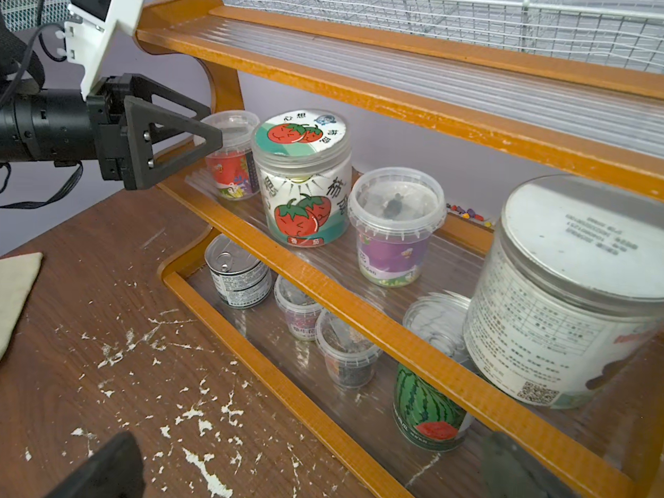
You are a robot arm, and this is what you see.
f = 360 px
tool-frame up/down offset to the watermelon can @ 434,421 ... 6 inches down
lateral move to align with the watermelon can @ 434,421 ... 4 inches right
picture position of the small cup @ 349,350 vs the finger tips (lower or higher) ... higher
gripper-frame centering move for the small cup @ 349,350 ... 1 inch right, 5 inches down
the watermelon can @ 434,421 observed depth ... 11 inches
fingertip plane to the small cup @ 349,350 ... 8 inches
